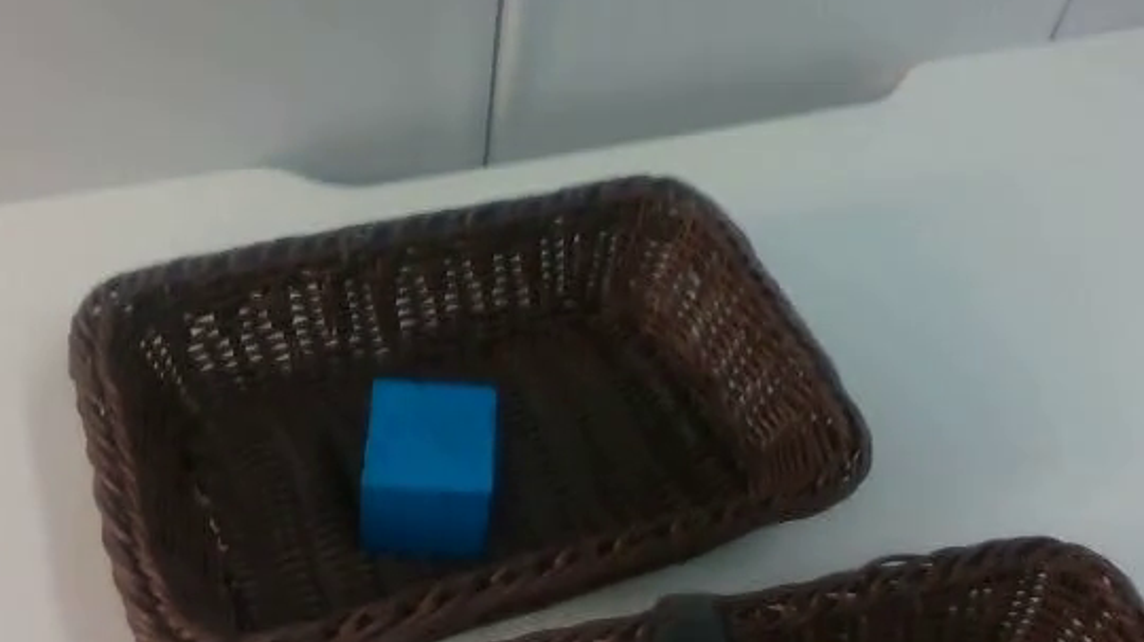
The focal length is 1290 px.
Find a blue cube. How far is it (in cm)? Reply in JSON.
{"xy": [429, 484], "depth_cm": 48.7}
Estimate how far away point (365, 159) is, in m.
0.720
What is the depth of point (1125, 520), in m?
0.608
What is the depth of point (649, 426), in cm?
58.8
